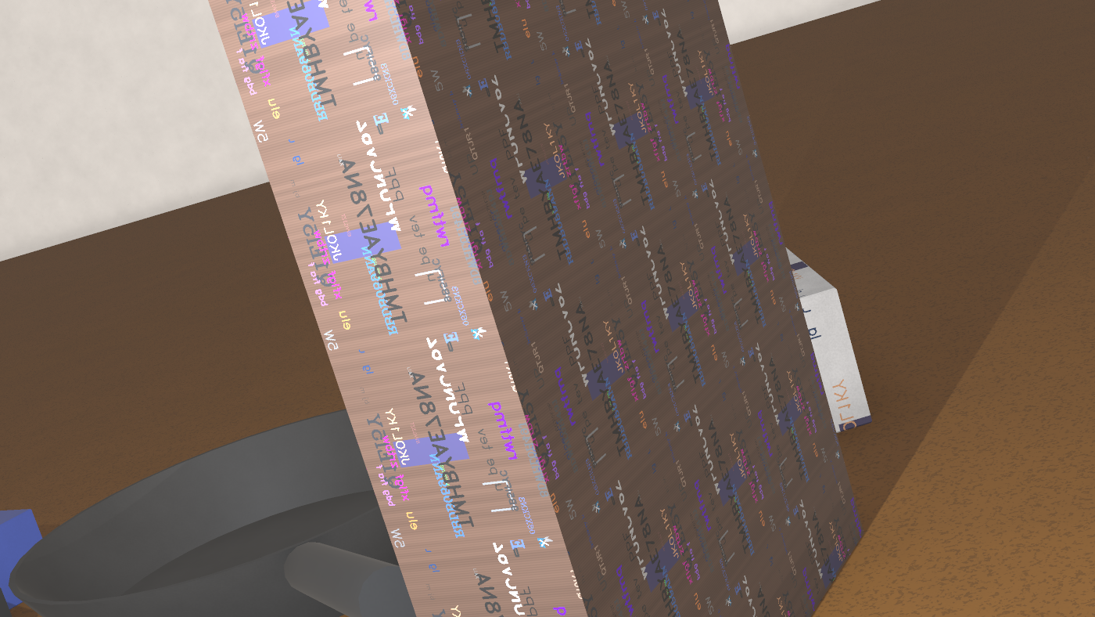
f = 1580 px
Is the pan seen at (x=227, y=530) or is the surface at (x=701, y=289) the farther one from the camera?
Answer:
the pan seen at (x=227, y=530)
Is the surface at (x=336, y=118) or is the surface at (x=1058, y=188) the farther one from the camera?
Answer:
the surface at (x=1058, y=188)
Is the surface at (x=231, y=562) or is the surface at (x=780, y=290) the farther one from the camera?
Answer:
the surface at (x=231, y=562)
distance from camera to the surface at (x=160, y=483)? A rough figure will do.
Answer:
870 millimetres
